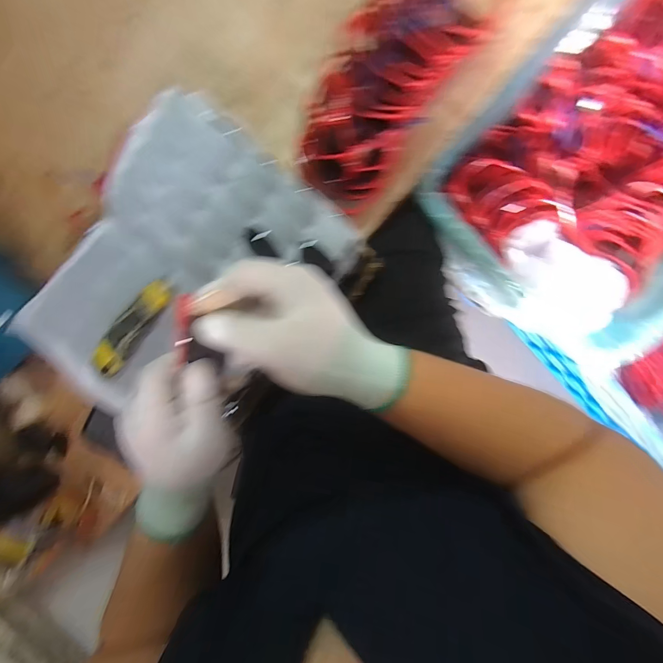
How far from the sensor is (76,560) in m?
0.511

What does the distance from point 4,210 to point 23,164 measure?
4.80 inches

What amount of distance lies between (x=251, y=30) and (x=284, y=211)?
0.325 meters

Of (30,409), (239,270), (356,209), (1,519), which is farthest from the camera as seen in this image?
(30,409)

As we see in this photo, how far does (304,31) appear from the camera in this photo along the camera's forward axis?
0.453 m

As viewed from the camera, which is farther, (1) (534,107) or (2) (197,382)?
(1) (534,107)

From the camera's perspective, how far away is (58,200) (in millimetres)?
507

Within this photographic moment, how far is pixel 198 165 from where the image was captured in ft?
1.193

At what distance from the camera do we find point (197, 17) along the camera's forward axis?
1.474 ft

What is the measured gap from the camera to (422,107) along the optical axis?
15.20 inches

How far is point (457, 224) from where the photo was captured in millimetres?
480

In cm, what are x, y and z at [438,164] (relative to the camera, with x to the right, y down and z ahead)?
(16.7, -26.0, 47.0)

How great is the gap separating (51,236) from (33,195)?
63 millimetres

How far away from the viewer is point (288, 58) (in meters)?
0.457

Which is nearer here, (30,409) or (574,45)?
(30,409)

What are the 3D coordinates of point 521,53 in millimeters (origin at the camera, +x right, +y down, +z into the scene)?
(262, -384, 418)

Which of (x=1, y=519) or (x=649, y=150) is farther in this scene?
(x=649, y=150)

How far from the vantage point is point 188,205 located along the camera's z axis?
0.370m

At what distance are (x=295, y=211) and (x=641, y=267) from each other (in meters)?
0.605

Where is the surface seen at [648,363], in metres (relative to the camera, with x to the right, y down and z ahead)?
(1.141, 0.114, 1.086)

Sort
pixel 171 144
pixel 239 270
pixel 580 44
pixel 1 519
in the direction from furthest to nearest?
pixel 580 44 > pixel 1 519 > pixel 171 144 > pixel 239 270

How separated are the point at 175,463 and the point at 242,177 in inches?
12.75

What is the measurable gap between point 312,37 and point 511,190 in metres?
0.406
